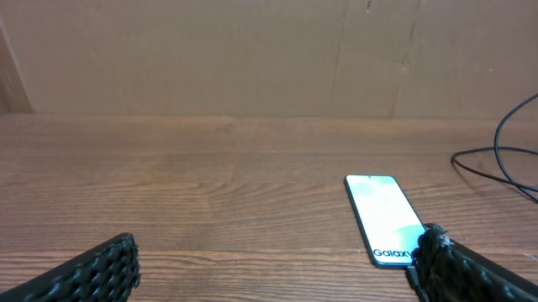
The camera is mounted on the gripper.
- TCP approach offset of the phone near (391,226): 18.3 centimetres
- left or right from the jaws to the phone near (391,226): Right
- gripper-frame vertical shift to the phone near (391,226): Down 15.2 centimetres
